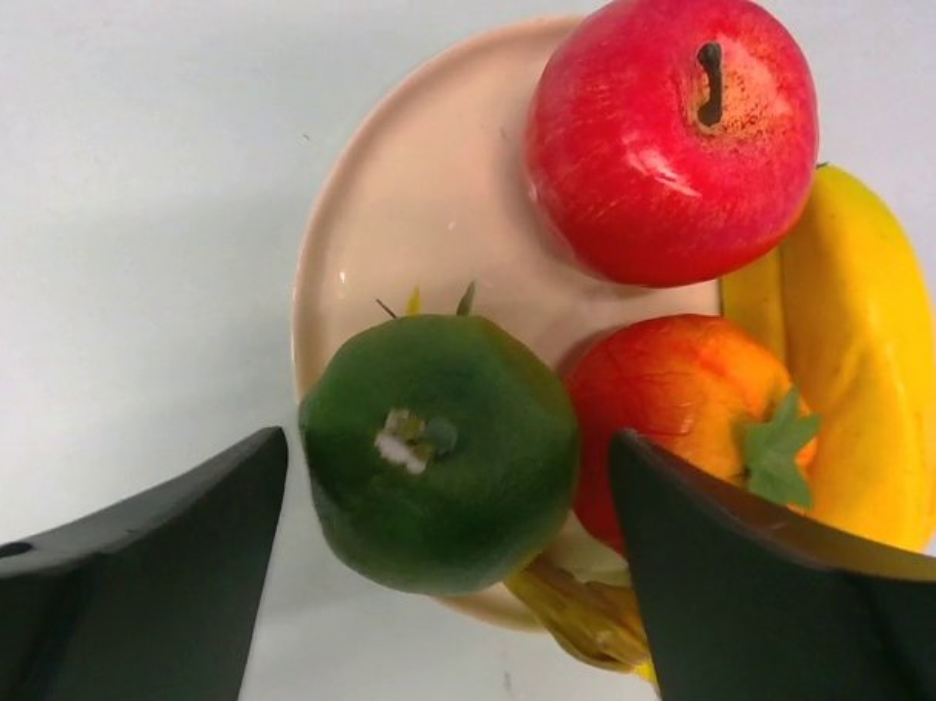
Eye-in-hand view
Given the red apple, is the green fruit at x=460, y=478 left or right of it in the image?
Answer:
Left.
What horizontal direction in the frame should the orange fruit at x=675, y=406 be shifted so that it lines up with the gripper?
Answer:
Left.
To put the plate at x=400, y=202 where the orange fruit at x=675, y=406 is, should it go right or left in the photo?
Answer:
Right.
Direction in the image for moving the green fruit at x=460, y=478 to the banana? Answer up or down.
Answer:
Up.
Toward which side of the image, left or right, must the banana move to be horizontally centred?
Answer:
Left.
